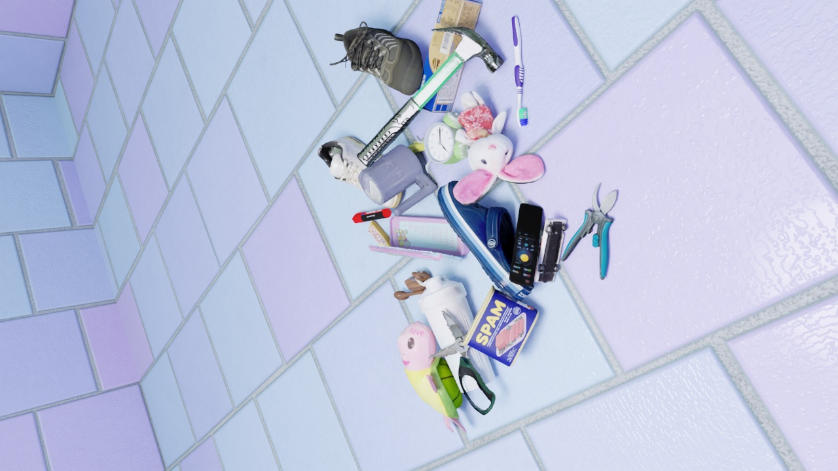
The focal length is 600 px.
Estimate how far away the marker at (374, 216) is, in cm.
132.6
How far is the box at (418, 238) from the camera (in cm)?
119.7
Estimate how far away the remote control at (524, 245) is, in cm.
99.6
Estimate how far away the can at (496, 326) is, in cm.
104.7
